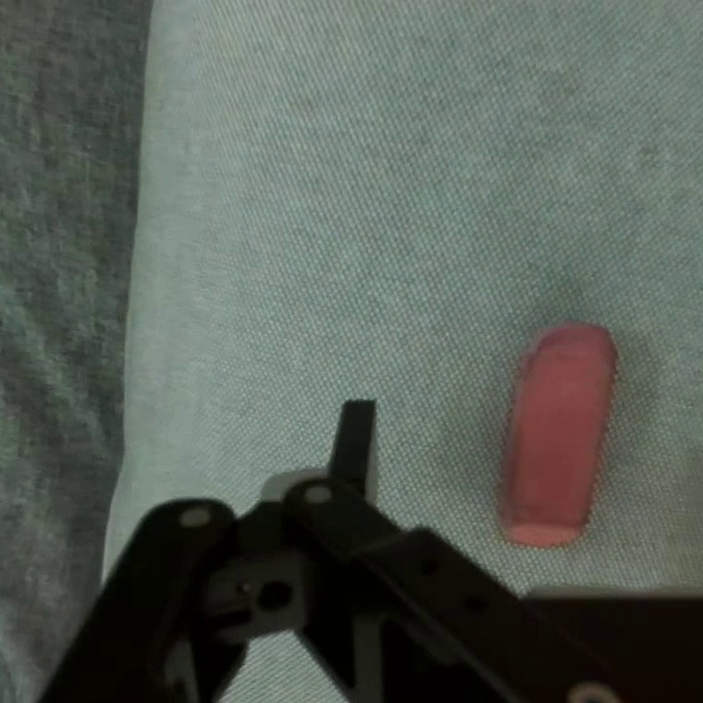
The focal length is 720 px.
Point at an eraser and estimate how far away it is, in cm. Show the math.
Location: (559, 434)
Edges: (535, 547), (576, 322)
Size in the image = √((576 - 535)² + (547 - 322)²) = 229 px
Physical size ≈ 5.9 cm
Depth = focal length · physical size / size in the image = 720 · 5.9 / 229 = 18.6 cm
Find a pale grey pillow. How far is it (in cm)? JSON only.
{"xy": [335, 196], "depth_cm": 17.5}
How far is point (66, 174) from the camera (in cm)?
35.4
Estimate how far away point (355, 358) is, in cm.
18.4
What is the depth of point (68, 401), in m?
0.414
